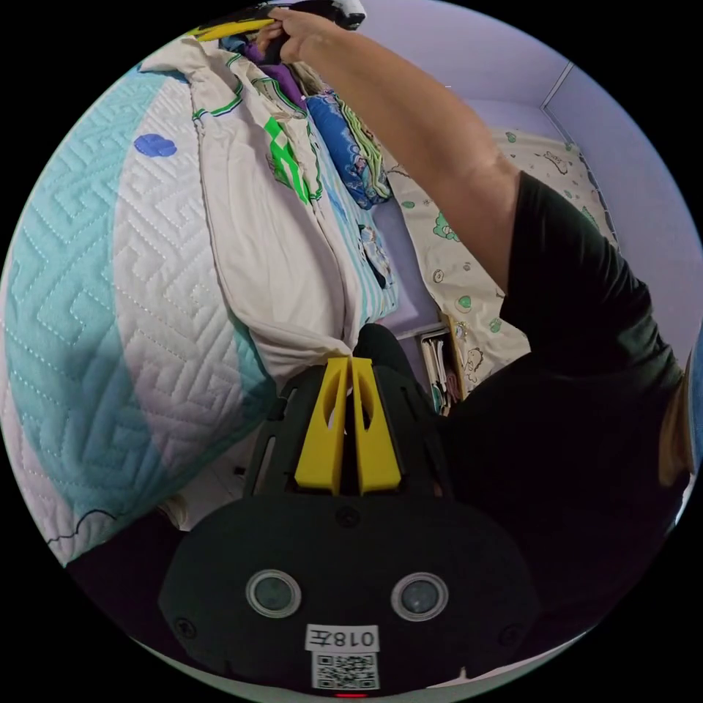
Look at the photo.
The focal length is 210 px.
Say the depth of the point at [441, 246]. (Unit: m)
1.042

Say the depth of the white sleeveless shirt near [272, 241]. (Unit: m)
0.171

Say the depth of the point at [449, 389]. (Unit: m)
1.016

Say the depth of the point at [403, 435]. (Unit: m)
0.075

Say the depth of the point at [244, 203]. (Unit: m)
0.132

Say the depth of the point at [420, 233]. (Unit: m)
1.040

